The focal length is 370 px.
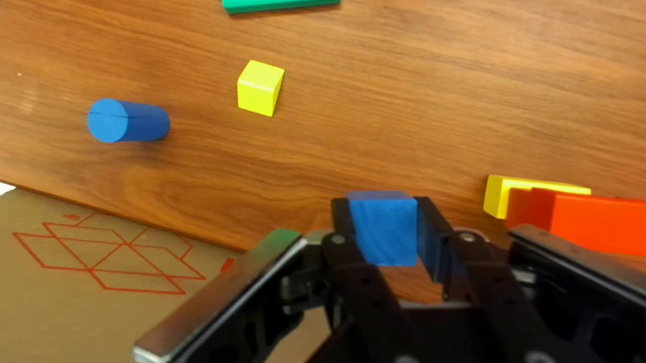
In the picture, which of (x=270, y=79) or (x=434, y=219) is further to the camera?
(x=270, y=79)

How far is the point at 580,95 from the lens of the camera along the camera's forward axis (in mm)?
278

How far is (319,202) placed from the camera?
0.31m

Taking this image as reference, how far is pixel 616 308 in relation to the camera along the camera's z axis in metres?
0.10

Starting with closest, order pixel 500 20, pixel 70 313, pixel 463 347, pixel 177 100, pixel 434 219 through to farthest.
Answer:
pixel 463 347 → pixel 434 219 → pixel 70 313 → pixel 500 20 → pixel 177 100

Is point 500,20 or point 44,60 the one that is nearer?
point 500,20

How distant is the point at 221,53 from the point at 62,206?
0.683 ft

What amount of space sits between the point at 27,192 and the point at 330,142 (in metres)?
0.29

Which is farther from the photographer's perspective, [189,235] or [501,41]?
[189,235]

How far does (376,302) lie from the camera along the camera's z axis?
0.291ft

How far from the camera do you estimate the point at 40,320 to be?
232 millimetres

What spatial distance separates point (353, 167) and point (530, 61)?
0.15m

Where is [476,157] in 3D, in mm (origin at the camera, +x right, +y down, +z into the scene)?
(120, -19, 290)

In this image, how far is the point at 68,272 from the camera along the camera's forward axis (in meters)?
0.28

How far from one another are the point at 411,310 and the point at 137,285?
9.85 inches

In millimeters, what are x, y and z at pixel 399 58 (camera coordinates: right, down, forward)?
(60, -96, 287)

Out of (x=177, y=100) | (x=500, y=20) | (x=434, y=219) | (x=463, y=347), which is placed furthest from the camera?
(x=177, y=100)

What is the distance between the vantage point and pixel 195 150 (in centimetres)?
31.1

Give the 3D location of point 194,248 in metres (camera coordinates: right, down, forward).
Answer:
(-0.117, 0.061, 0.337)

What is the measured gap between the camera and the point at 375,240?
16.4 cm

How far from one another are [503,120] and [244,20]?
0.716 feet

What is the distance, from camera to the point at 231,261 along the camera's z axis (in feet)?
1.09

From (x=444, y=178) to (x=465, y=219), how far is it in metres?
0.04
